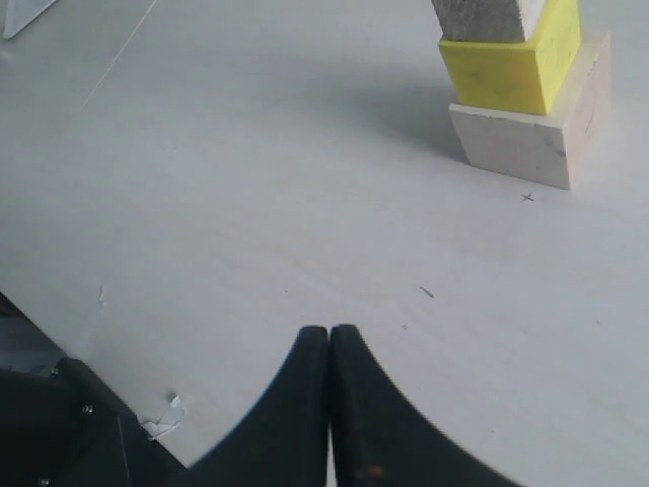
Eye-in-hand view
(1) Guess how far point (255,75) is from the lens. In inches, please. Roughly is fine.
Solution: ~25 inches
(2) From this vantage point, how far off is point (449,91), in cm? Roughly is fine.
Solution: ~47 centimetres
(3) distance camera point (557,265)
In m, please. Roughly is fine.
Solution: ~0.36 metres
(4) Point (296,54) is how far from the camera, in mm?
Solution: ~603 millimetres
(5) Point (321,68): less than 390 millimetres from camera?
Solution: no
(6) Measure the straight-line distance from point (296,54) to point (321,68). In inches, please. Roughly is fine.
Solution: ~2 inches
